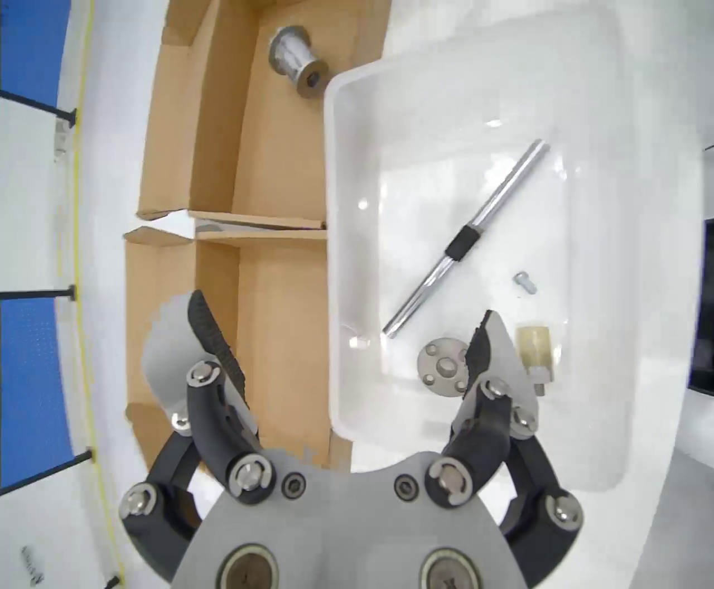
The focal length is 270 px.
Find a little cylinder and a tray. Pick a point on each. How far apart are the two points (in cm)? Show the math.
Little cylinder: pixel (532, 342), depth: about 22.8 cm
Tray: pixel (336, 223), depth: about 24.3 cm
Difference across the image: about 20.1 cm
Depth difference = 24.3 - 22.8 = 1.5 cm
Total distance = sqrt(difference across the image^2 + depth difference^2) = sqrt(20.1^2 + 1.5^2) = 20.2 cm
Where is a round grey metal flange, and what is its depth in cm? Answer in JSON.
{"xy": [443, 367], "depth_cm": 24.8}
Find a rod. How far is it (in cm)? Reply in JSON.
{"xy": [467, 239], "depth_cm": 24.2}
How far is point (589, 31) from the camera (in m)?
0.199
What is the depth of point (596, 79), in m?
0.204
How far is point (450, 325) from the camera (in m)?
0.269
